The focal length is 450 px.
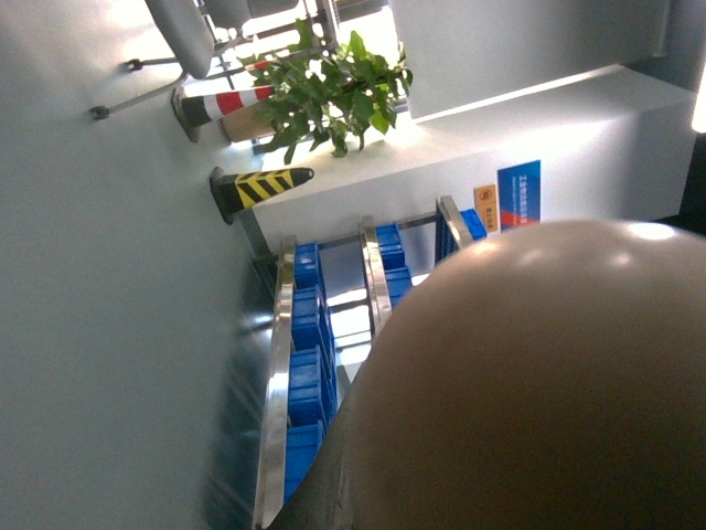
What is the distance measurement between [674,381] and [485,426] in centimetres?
2.8

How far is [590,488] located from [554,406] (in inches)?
0.47

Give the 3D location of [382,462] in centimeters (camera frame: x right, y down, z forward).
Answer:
(0.3, 3.3, 7.9)

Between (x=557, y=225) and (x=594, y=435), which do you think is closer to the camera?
(x=594, y=435)

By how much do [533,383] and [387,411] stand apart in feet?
0.087

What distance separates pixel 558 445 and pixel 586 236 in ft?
0.129

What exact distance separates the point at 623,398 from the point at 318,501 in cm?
6.3

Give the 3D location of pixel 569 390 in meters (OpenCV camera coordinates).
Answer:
(0.032, 0.018, 0.068)

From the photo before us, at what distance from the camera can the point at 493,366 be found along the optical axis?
0.073 m

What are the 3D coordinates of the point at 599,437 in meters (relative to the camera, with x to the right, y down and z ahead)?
(0.034, 0.024, 0.064)

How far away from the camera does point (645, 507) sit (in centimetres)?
6.1

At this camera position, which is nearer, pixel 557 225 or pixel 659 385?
pixel 659 385

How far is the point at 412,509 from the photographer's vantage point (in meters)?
0.073

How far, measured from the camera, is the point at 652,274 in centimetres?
7.5

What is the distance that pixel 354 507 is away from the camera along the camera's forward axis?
8.2 centimetres

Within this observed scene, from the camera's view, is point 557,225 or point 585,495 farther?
point 557,225

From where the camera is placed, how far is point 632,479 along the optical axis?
62mm

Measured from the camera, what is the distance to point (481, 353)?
0.246 feet

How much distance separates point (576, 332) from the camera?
0.233ft

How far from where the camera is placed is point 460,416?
0.238 feet
